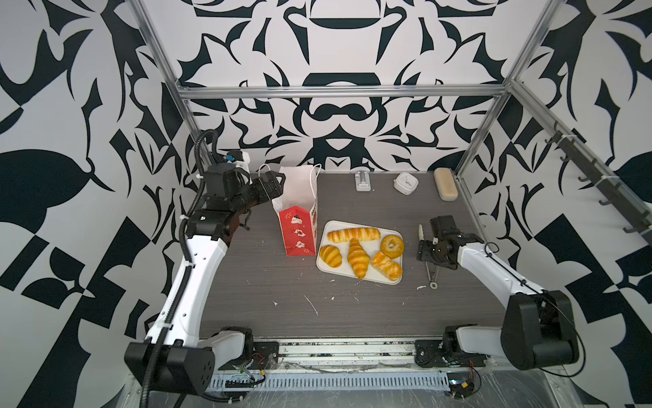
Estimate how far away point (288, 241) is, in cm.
88.1
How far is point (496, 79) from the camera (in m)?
0.939
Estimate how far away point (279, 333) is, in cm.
79.3
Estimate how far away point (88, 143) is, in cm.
60.5
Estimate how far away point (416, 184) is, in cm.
114.1
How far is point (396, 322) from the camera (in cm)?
81.8
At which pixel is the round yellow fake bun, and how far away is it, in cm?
(331, 255), 90.8 cm
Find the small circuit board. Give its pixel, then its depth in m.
(462, 388), 0.711 m
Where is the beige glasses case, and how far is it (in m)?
(447, 188), 1.125 m
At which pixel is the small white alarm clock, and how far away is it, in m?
(405, 182), 1.153 m
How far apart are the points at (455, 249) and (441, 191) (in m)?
0.558
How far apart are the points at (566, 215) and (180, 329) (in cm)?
97.0
